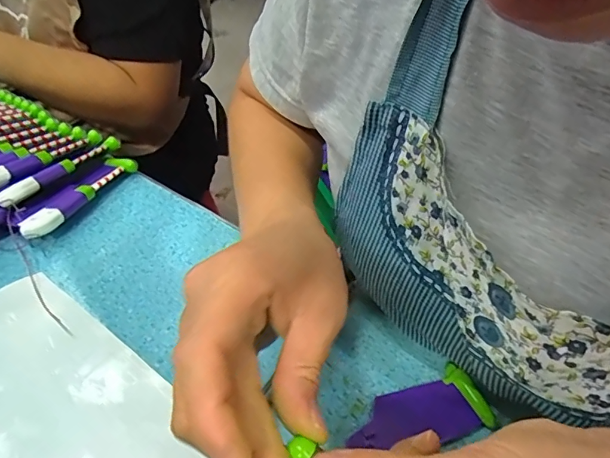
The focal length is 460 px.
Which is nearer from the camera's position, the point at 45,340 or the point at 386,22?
the point at 386,22

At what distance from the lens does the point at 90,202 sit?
15.93 inches

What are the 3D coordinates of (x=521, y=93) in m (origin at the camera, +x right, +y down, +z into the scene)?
(0.090, -0.056, 0.183)

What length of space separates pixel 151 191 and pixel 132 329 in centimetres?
16.1

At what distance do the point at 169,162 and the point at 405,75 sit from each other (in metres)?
0.739

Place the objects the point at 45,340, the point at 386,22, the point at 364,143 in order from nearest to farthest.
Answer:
the point at 386,22 < the point at 364,143 < the point at 45,340

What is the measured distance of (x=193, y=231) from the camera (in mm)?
392

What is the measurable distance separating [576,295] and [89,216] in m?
0.367

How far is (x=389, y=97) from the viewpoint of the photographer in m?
0.220

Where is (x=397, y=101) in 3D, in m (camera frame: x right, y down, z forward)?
(0.045, -0.062, 0.219)

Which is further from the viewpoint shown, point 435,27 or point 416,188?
point 416,188

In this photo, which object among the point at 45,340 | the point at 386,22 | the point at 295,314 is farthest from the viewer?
the point at 45,340

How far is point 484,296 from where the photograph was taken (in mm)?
197

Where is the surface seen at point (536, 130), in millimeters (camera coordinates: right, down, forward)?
(97, -41, 186)

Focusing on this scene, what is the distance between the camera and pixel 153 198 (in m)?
0.428

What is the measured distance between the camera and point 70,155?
424mm

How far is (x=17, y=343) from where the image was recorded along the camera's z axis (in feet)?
0.992

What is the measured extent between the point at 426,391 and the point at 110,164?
1.150 ft

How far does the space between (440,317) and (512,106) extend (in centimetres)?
16.3

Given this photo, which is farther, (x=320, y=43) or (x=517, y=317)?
(x=320, y=43)

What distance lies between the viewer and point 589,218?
182mm

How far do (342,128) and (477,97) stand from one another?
88 mm

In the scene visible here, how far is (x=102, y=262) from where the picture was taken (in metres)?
0.362
